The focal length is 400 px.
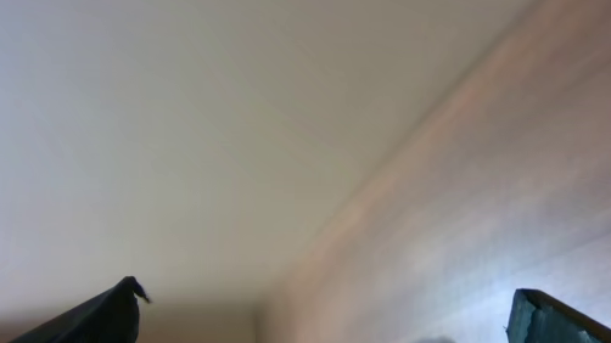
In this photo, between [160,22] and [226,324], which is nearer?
[160,22]

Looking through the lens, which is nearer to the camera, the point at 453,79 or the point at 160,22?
the point at 160,22

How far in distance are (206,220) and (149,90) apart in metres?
0.317

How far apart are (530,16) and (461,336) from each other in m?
0.341

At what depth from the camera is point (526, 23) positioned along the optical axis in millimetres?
379

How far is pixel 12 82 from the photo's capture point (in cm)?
41.7

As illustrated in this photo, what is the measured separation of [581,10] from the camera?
0.327m

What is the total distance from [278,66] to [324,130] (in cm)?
13.3

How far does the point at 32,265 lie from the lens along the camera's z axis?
787mm

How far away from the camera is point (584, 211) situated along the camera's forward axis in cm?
31.1

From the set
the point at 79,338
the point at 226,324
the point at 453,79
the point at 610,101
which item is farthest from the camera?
the point at 226,324

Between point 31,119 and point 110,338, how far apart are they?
18.63 inches

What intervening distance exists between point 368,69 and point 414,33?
0.067m

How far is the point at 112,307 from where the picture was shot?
0.087 metres

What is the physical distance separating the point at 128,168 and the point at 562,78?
536 mm

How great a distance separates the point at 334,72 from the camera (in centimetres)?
45.8

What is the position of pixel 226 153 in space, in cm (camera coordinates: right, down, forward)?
(-11.0, -2.5, 56.7)

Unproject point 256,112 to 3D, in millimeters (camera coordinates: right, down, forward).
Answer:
(-61, -75, 501)

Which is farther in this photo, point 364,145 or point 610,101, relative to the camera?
point 364,145

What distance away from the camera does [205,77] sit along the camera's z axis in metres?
0.443

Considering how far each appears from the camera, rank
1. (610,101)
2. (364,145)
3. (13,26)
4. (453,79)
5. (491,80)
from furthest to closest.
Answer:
(364,145) > (453,79) > (491,80) > (13,26) > (610,101)

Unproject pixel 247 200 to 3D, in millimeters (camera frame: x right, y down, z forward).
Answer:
(-96, 48, 670)

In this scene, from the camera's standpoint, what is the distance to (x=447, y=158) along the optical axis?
0.466 meters
